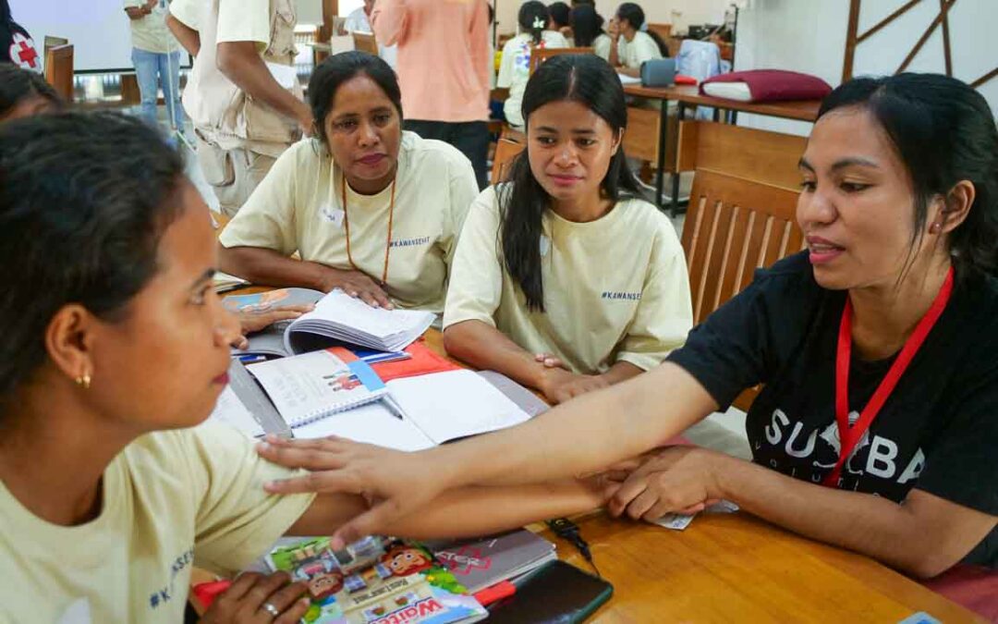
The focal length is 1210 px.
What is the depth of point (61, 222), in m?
1.124
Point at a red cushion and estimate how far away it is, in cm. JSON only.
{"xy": [776, 85], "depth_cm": 449.7}
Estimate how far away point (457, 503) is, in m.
1.472
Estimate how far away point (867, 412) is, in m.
1.562
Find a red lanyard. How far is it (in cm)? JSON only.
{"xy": [885, 385], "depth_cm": 154.9}
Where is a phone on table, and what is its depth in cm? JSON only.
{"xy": [553, 597], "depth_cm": 135.9}
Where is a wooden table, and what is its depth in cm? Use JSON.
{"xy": [732, 572], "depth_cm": 141.3}
